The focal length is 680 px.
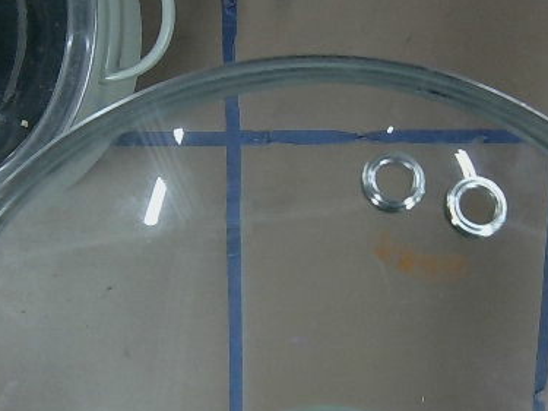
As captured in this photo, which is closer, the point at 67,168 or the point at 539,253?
the point at 67,168

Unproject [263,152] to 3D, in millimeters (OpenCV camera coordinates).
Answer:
(-7, -37, 479)

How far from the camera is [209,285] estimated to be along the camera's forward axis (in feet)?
1.574

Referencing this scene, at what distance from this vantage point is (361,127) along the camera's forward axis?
47.8 cm

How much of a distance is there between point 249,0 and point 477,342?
30.1 cm

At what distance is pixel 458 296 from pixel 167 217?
227 mm

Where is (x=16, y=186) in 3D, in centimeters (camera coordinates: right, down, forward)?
(-7.2, -0.5, 19.1)

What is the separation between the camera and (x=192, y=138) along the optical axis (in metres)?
0.477

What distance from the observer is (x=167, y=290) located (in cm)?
45.0

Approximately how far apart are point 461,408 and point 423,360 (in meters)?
0.050

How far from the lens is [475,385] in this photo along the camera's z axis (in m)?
0.512

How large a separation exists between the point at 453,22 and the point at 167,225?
0.242 metres

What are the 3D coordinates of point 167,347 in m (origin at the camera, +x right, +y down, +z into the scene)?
(-0.073, 0.097, 0.457)

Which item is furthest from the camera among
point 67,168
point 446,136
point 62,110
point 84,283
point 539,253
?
point 539,253

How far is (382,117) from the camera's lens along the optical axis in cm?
47.5

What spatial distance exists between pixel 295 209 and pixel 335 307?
82 mm

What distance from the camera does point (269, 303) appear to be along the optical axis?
0.504 m

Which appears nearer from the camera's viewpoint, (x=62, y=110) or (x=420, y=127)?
(x=62, y=110)

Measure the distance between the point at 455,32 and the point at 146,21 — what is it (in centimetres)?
21.3

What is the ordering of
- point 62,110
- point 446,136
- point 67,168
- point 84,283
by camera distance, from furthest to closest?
point 446,136 → point 84,283 → point 62,110 → point 67,168

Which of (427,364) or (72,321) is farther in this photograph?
(427,364)

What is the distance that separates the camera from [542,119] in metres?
0.193

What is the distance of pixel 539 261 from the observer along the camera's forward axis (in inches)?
19.64
